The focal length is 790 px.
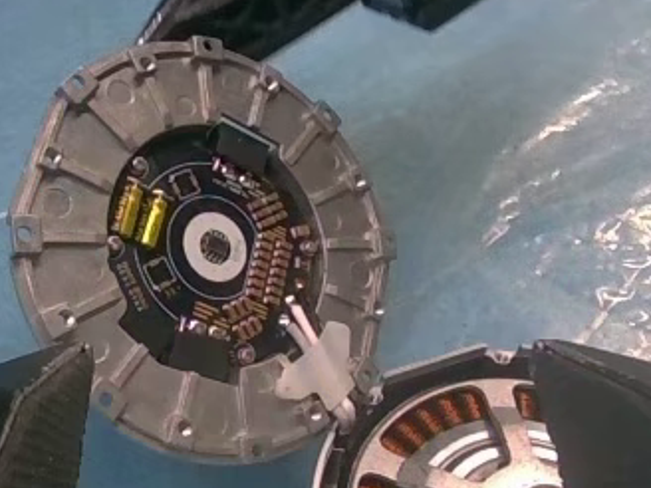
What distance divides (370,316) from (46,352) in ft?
0.29

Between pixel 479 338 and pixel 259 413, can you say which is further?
pixel 479 338

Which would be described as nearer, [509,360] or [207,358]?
[207,358]

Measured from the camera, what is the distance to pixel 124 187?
14.7cm

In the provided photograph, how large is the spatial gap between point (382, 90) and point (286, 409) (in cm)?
21.2

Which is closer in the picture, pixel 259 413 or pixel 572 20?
pixel 259 413

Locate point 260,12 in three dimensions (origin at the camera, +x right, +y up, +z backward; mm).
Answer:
(-16, 55, -190)

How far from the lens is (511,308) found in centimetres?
25.5

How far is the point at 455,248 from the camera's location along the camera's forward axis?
0.899 ft

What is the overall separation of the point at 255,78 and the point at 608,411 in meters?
0.10

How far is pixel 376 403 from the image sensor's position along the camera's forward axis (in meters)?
0.17

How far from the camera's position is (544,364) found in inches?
4.18

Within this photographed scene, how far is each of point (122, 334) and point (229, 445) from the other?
3.1cm

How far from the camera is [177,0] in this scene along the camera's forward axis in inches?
7.13

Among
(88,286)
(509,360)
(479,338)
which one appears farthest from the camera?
(479,338)

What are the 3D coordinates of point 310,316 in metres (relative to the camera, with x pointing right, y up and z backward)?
(-0.003, -0.016, -0.166)

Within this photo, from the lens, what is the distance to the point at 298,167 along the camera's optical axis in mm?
168

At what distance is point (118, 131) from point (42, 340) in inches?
1.62

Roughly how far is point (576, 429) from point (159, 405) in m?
0.08

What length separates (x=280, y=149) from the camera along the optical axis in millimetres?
166

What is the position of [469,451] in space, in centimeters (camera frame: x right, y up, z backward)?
(3.2, -4.7, -17.6)

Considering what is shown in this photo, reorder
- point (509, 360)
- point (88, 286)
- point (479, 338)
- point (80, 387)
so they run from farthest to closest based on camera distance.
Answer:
point (479, 338) > point (509, 360) > point (88, 286) > point (80, 387)

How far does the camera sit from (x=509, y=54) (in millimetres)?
373
